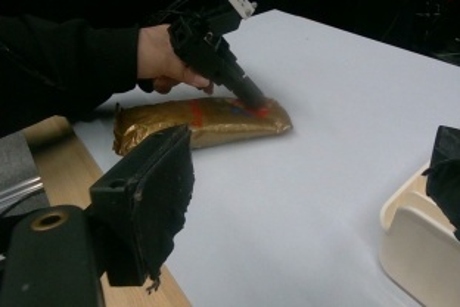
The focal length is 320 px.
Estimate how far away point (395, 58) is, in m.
0.534
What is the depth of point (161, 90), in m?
0.391
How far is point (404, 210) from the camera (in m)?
0.178
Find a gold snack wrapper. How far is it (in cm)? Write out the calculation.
Pixel: (223, 123)
Edge pixels: (114, 131), (288, 115)
Apparent span = sqrt((288 - 114)**2 + (131 - 115)**2) = 175 px
Actual span ~ 19.6 cm
Distance = focal length * actual span / apparent span = 320 * 19.6 / 175 = 35.8 cm
